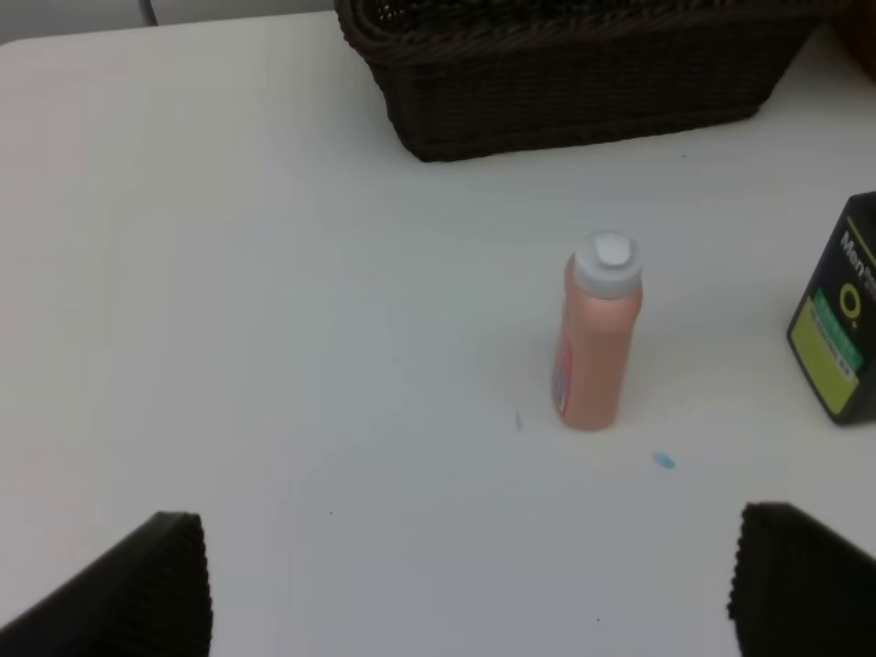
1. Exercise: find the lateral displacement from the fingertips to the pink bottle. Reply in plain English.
6.4 cm to the right to line up with the pink bottle.
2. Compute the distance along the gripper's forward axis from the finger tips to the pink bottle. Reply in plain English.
It's 22.6 cm.
